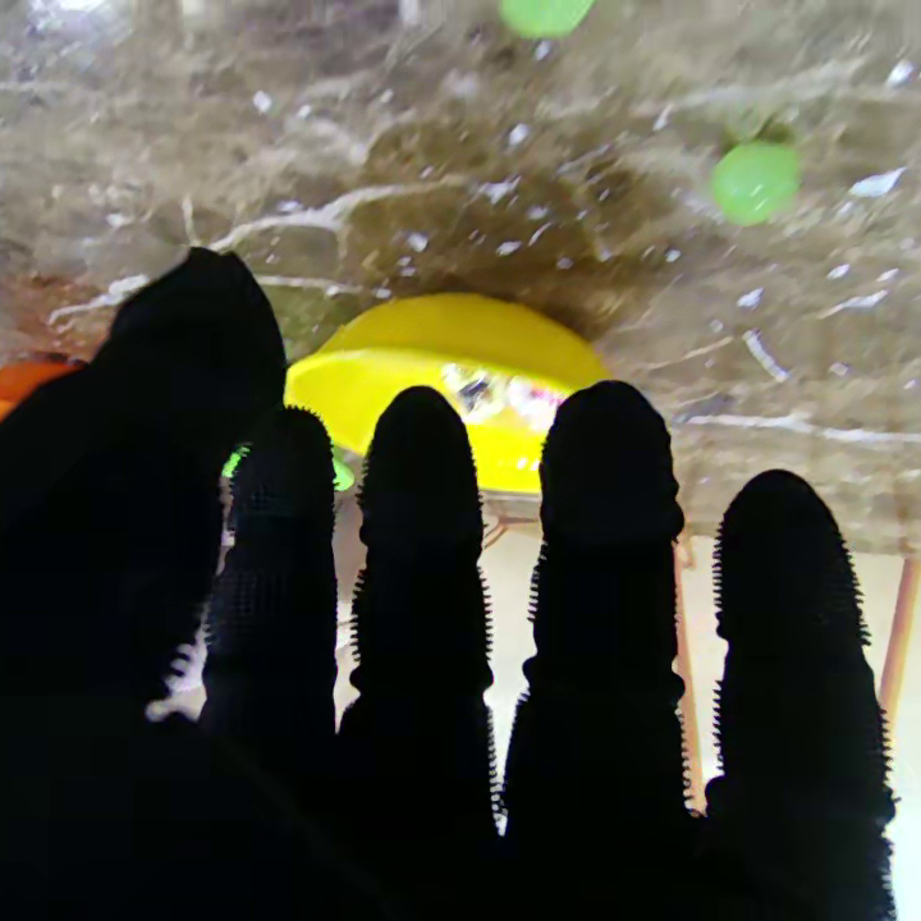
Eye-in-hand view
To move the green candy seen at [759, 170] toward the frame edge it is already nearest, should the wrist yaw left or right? Left
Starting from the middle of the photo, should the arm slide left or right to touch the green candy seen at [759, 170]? Right
